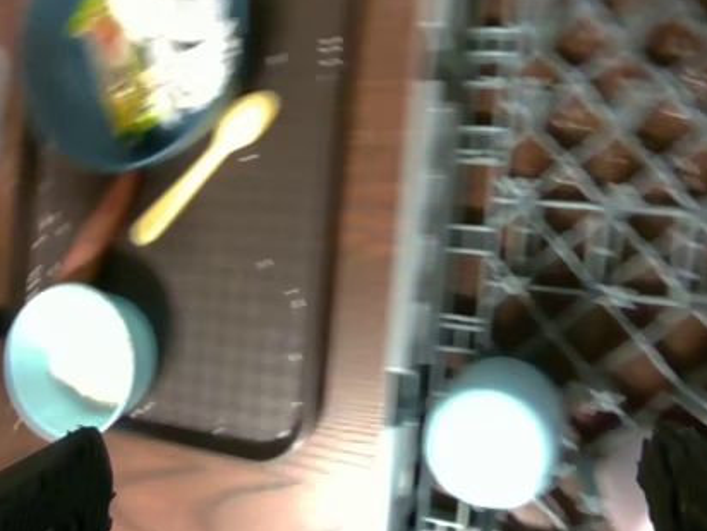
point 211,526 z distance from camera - 44.8 cm
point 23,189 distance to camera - 50.3 cm
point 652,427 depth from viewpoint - 34.3 cm
